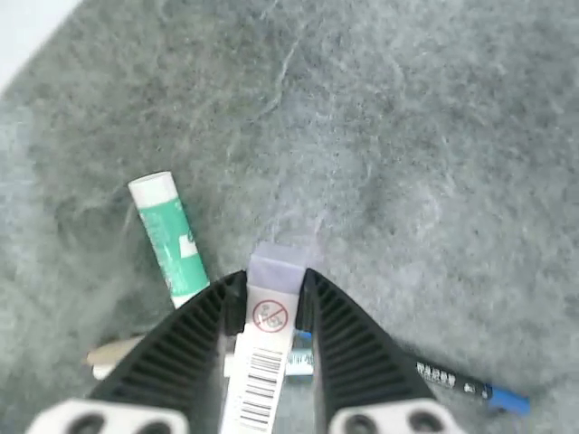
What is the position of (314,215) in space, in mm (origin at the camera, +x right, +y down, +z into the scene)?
(9, -1, 205)

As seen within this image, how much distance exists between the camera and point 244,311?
0.412 ft

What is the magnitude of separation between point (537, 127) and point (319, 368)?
163 millimetres

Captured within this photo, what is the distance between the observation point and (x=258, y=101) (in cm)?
19.0

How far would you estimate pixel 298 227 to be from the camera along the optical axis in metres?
0.207

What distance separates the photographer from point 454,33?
17.9cm

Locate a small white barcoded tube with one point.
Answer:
(269,337)

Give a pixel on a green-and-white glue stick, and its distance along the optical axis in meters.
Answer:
(169, 235), 0.197 meters

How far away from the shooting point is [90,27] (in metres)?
0.182

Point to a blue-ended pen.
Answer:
[463,388]

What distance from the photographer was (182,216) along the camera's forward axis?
0.655ft

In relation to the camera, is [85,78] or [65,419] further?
[85,78]

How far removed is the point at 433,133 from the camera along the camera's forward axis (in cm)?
19.2

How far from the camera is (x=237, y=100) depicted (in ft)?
0.624

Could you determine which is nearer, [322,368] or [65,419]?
[65,419]

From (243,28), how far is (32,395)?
241 mm

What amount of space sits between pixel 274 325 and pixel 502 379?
169mm

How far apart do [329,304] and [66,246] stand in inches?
6.41

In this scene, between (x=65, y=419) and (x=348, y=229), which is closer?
(x=65, y=419)

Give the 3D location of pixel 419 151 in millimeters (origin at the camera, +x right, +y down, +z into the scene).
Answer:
(58, -32, 195)
